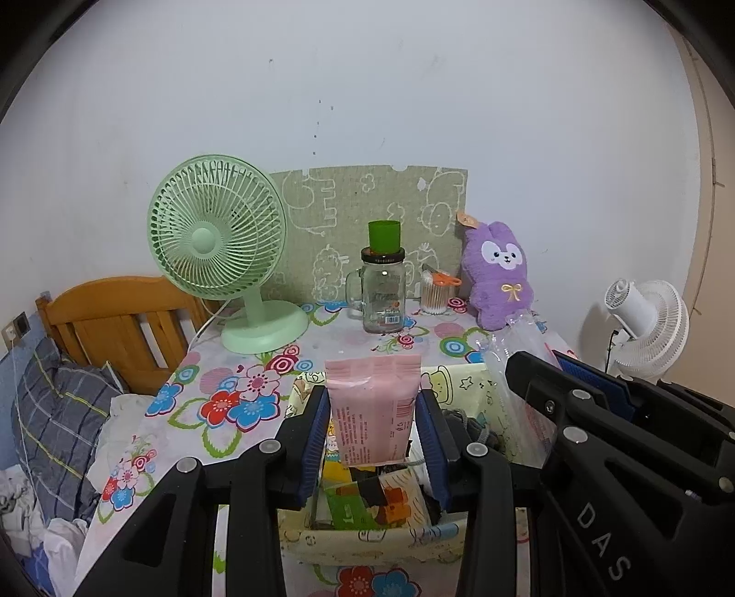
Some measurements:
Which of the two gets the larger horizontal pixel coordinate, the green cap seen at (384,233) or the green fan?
The green cap.
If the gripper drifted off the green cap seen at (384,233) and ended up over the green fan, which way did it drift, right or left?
Left.
